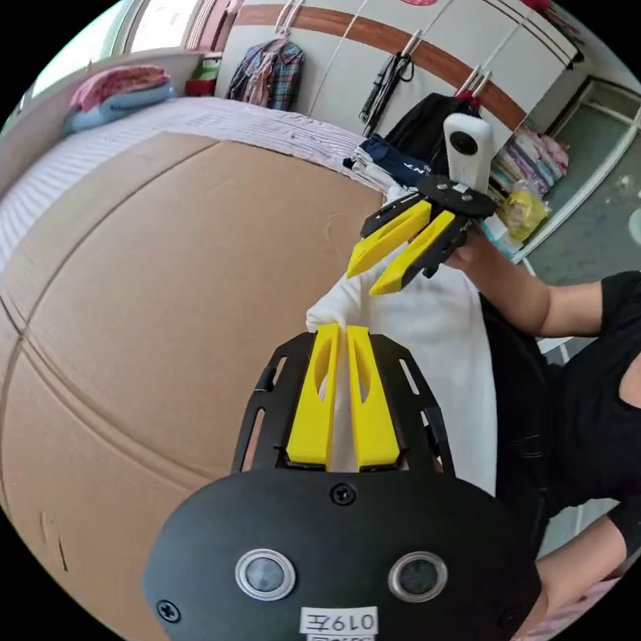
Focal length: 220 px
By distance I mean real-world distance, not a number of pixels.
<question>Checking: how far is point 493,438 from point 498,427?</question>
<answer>1.0 in</answer>
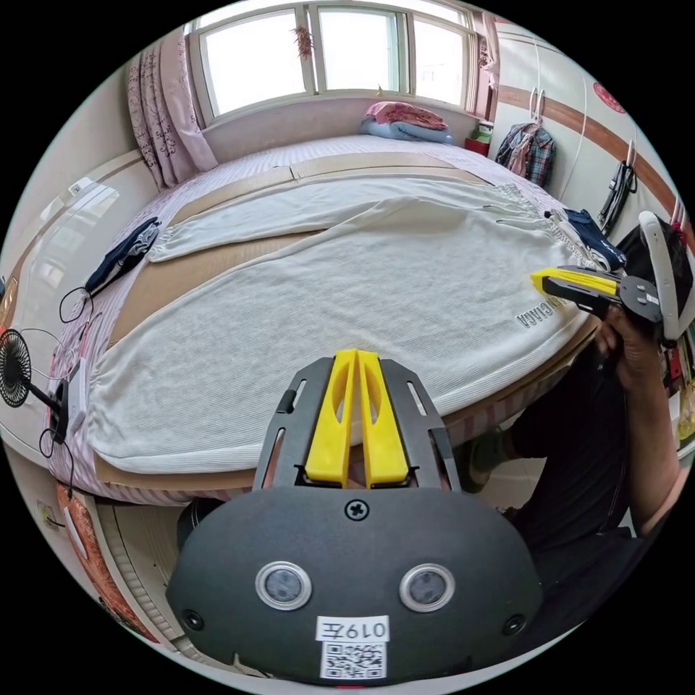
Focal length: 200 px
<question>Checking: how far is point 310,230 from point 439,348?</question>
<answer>16.2 in</answer>
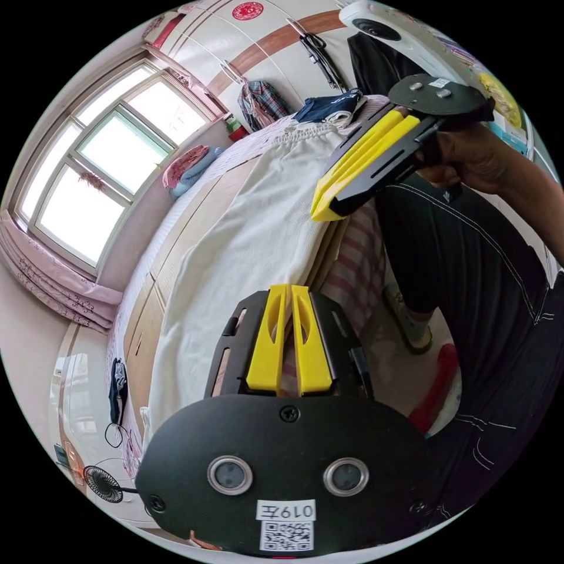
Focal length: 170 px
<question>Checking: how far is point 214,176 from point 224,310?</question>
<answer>61.4 in</answer>
